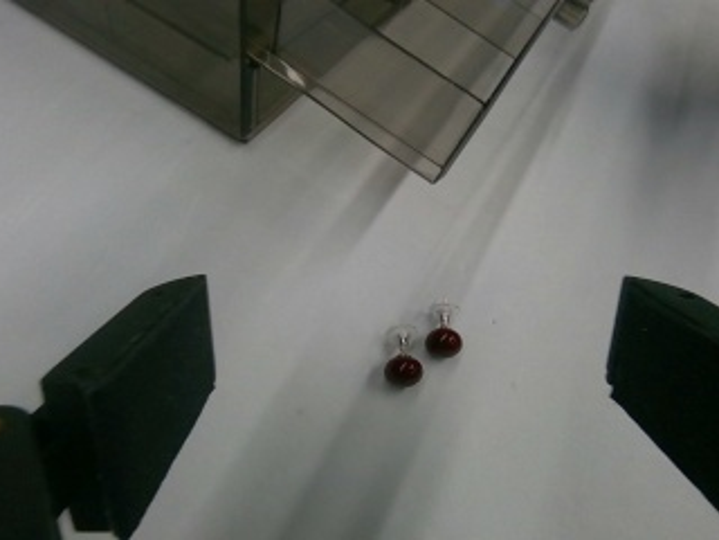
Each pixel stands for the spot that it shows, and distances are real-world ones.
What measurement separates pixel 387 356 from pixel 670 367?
88mm

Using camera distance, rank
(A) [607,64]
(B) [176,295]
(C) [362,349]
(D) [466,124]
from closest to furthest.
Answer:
(B) [176,295]
(D) [466,124]
(C) [362,349]
(A) [607,64]

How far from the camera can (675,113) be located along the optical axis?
0.255 m

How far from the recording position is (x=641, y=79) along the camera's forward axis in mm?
263

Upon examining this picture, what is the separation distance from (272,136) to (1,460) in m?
0.152

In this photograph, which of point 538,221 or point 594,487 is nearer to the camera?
point 594,487

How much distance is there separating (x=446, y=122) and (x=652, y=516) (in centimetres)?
13.6

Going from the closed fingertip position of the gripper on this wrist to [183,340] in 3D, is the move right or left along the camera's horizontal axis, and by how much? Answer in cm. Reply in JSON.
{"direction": "left", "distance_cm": 4.2}

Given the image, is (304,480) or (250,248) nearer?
(304,480)

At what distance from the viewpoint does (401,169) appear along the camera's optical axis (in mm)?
194

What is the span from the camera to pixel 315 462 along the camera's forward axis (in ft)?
0.445

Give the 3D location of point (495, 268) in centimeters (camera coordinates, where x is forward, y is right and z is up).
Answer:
(18.1, 5.1, 0.0)

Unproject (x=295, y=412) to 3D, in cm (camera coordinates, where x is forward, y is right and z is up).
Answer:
(14.1, -1.8, -4.1)

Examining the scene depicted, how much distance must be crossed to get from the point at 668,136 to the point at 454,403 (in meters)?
0.192

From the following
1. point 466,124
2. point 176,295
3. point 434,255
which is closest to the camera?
point 176,295

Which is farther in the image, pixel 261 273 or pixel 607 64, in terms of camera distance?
pixel 607 64

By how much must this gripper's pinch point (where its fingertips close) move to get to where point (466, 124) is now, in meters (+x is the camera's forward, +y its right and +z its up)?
(0.017, 0.017, 0.046)

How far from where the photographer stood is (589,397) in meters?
0.163

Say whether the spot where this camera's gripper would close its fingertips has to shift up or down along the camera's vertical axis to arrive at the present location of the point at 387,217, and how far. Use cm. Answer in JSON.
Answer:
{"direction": "up", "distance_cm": 2.7}

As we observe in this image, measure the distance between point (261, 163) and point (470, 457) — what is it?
0.123 meters

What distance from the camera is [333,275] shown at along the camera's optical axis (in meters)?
0.165

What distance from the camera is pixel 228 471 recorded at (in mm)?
130

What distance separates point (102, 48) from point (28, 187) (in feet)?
0.210

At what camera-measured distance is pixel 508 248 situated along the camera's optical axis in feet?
0.612

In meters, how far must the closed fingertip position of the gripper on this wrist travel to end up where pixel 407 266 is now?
0.061

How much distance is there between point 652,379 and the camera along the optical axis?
83mm

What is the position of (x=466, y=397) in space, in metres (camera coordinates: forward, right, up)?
(0.154, 0.034, -0.040)
